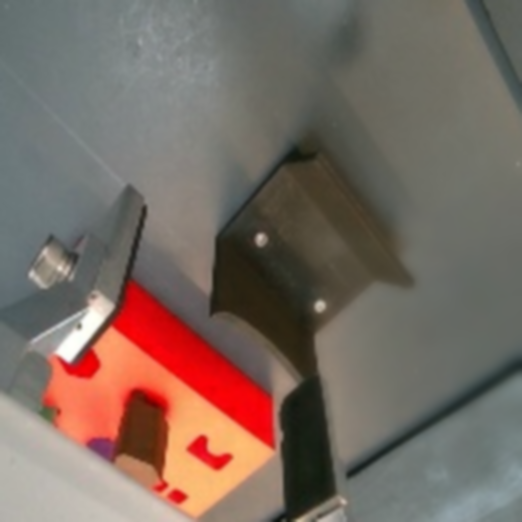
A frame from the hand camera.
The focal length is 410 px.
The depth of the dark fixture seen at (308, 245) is 0.342 m.
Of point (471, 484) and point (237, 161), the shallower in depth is point (237, 161).
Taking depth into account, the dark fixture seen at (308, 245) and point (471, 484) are 0.275 m apart.
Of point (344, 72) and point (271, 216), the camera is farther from point (271, 216).
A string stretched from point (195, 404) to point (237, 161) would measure 0.166 m.
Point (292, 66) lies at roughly 0.282 m from the camera.
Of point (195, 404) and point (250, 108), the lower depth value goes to point (250, 108).
